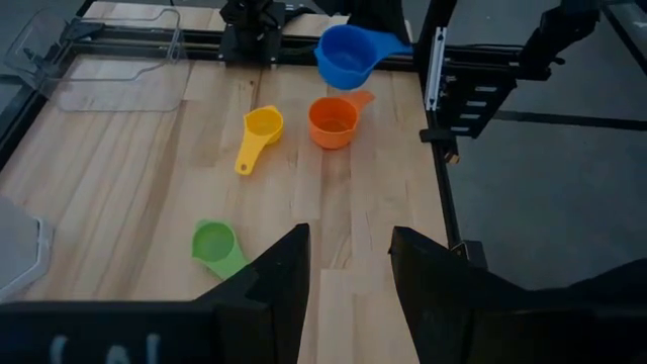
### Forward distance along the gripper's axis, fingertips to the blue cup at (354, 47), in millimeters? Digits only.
399

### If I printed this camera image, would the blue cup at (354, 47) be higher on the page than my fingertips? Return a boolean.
True

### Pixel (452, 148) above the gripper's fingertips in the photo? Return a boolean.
True

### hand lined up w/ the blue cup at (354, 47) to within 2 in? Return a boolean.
False

